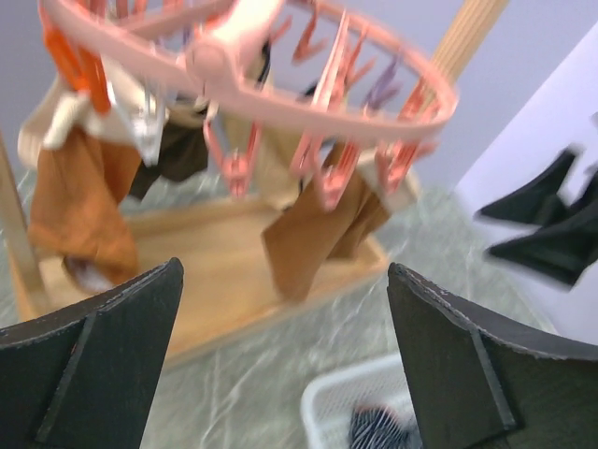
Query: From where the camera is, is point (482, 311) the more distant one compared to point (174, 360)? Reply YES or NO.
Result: NO.
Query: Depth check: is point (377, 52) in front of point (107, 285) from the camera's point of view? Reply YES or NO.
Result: NO.
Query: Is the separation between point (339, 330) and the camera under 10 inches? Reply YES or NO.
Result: NO.
